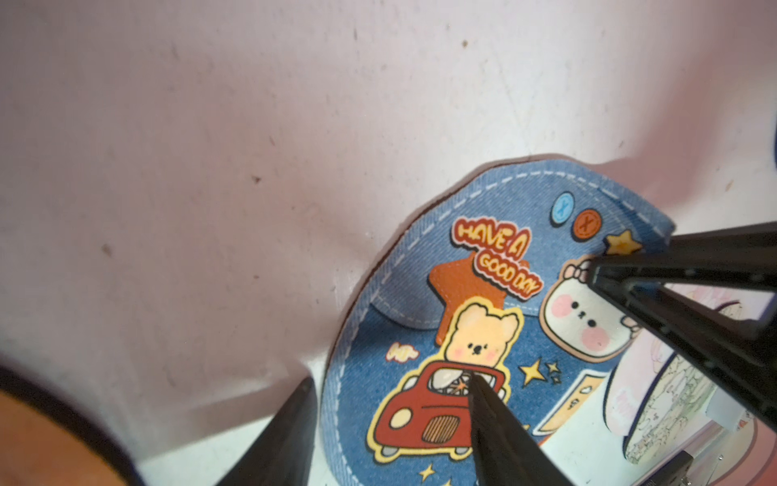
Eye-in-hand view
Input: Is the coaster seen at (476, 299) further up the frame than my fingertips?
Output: Yes.
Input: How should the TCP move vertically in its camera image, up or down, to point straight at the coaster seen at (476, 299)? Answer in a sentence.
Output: In the wrist camera image, pointing straight at the coaster seen at (476, 299) requires the gripper to move up.
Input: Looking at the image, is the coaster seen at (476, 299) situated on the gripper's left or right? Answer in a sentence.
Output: To center on the coaster seen at (476, 299), the arm must translate right.
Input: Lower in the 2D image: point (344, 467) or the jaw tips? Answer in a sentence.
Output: Point (344, 467) is lower in the 2D image.
